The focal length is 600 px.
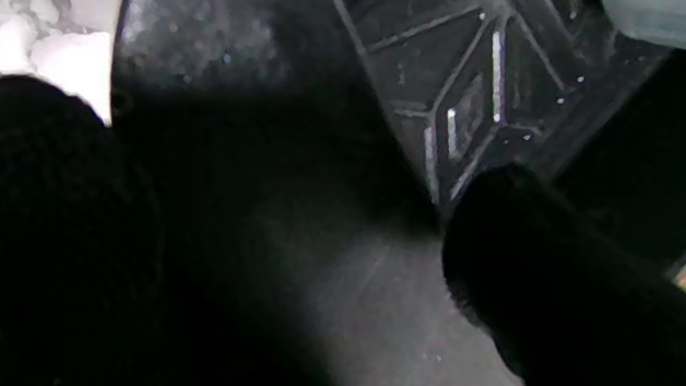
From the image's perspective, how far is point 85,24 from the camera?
0.697 feet

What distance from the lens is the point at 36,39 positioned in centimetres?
20.3

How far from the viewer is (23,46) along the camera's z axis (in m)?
0.201

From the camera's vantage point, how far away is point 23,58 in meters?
0.203

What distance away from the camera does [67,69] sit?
0.215 m
